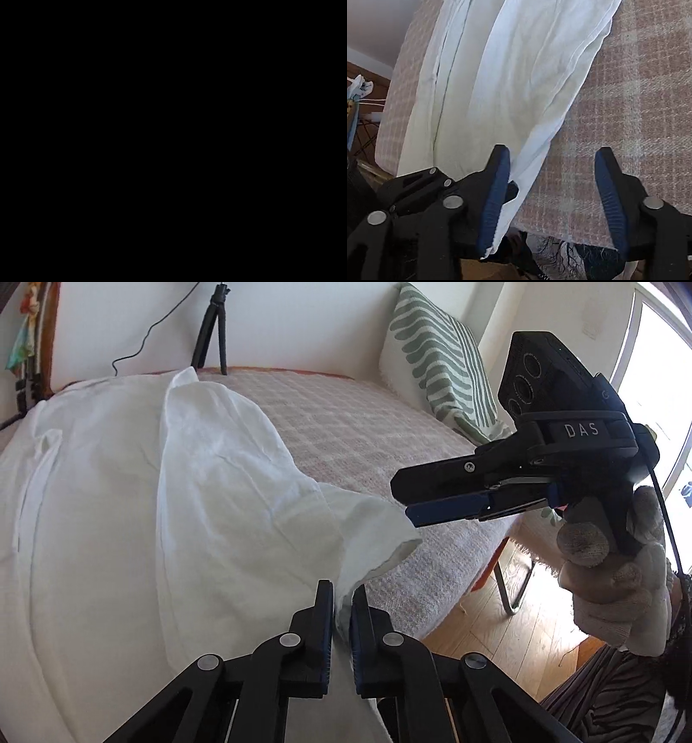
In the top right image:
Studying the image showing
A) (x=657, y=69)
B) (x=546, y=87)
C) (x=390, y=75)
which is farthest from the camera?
(x=390, y=75)

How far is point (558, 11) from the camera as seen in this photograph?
0.715 feet

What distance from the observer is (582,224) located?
17.1 cm

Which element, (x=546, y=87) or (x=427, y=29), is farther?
(x=427, y=29)

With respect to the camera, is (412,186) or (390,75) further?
(390,75)

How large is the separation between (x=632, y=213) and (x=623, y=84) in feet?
0.375

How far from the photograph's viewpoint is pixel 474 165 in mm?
261

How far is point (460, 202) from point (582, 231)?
0.113m

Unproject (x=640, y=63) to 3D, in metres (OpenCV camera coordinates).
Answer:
(0.084, -0.051, 0.158)

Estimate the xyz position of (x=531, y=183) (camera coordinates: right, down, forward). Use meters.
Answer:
(0.009, 0.036, 0.209)

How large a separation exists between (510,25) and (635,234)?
0.836 feet

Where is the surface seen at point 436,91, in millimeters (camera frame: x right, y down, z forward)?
(-124, -68, 366)

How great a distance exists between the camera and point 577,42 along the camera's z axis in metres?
0.189

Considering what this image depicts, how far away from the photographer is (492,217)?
92 mm

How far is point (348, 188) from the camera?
5.98 inches

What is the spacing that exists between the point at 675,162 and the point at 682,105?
3.5cm

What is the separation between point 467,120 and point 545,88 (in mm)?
115

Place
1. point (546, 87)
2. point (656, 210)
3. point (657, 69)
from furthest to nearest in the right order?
point (546, 87), point (657, 69), point (656, 210)

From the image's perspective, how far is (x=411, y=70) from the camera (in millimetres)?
521

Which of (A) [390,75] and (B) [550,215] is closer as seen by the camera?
(B) [550,215]

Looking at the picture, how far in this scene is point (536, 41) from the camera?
0.736ft

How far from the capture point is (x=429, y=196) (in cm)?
18.4

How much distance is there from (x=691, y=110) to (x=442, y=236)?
0.145 metres
